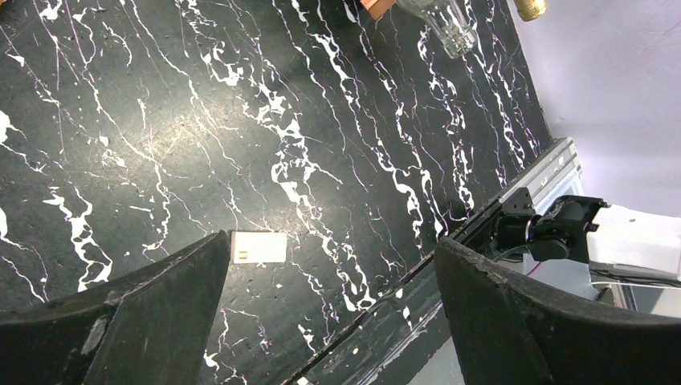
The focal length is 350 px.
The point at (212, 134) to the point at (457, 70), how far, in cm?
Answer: About 38.8 centimeters apart.
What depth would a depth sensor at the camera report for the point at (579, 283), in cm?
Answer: Somewhere near 70.6 centimeters.
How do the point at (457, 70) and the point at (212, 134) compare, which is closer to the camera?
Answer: The point at (212, 134), it seems.
